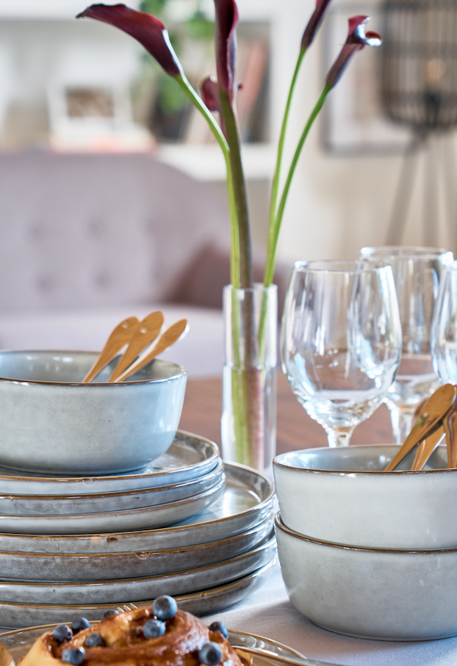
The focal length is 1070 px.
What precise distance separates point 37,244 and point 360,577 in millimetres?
2855

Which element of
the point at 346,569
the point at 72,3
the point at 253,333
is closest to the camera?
the point at 346,569

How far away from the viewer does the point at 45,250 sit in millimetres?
3370

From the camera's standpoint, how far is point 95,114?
4.17m

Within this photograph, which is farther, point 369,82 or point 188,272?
point 369,82

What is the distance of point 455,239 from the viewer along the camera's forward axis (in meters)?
4.88

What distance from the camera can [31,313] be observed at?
10.7ft

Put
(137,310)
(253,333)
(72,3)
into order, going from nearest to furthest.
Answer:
1. (253,333)
2. (137,310)
3. (72,3)

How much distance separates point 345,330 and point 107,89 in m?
3.58

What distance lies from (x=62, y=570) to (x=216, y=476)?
0.14 meters

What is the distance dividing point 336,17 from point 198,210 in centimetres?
146

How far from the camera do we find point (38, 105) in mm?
4304

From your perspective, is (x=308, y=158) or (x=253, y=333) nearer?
(x=253, y=333)

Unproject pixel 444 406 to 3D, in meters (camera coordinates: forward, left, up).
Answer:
(0.71, -0.14, -0.05)

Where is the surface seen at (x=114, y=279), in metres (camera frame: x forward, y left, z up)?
(3.46, 0.36, 0.17)

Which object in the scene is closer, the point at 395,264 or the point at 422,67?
the point at 395,264

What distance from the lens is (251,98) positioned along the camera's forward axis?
436 cm

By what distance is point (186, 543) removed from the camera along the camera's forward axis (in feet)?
2.25

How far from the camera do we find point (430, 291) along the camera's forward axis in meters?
0.96

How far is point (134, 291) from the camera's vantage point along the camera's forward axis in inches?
137

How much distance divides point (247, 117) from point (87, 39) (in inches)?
27.6

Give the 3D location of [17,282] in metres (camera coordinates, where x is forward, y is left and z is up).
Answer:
(3.33, 0.65, 0.16)

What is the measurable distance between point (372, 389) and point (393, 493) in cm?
24
